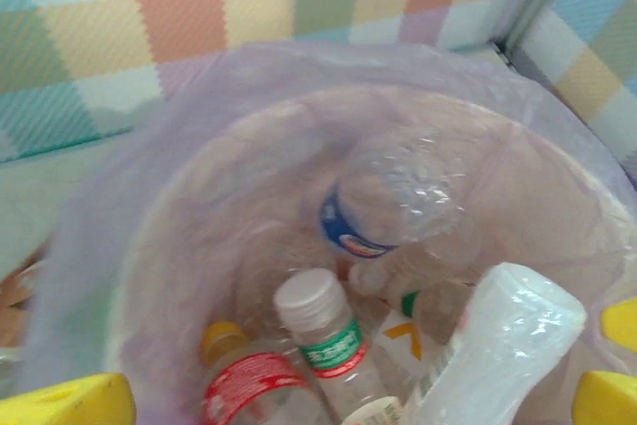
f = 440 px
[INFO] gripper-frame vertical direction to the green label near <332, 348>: down
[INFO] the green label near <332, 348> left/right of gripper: left
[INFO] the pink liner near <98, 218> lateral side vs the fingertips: left
